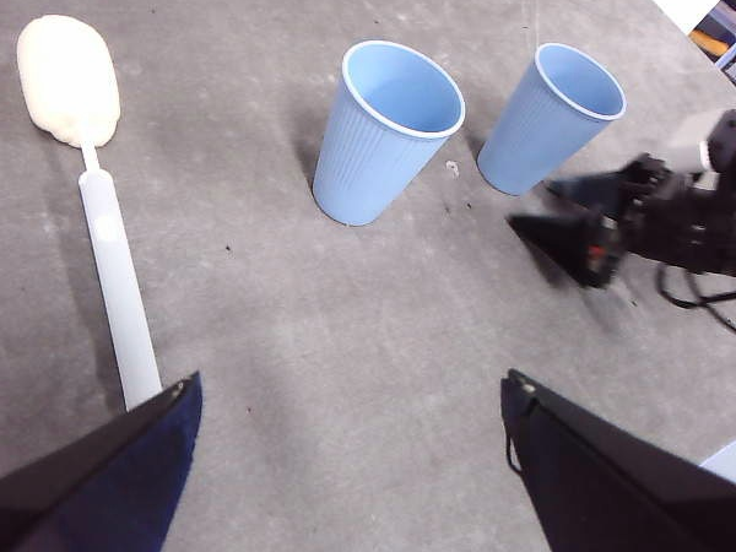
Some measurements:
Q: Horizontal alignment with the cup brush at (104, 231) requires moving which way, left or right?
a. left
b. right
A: a.
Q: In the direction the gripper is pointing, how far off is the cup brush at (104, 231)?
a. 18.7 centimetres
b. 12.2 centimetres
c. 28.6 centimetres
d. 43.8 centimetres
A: a.
